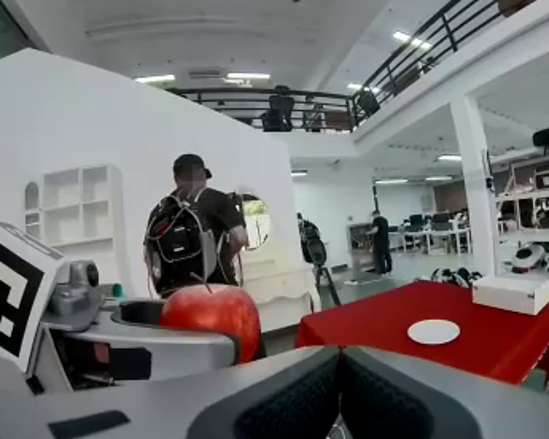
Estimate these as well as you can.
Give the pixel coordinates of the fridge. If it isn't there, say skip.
skip
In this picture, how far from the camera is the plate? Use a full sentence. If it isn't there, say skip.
Seen from the camera, the plate lies at a depth of 0.55 metres.
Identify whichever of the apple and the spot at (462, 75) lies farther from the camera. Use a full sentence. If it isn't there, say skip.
Out of the apple and the spot at (462, 75), the one further from the camera is the spot at (462, 75).
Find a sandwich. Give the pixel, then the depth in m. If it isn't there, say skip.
skip
